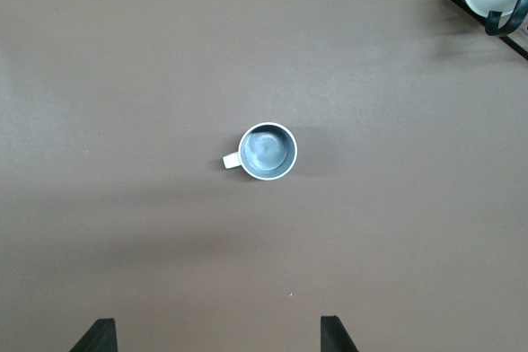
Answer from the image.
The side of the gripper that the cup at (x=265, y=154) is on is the right.
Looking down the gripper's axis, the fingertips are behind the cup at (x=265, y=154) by 0.43 metres.
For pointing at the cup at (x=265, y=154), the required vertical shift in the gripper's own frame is up.
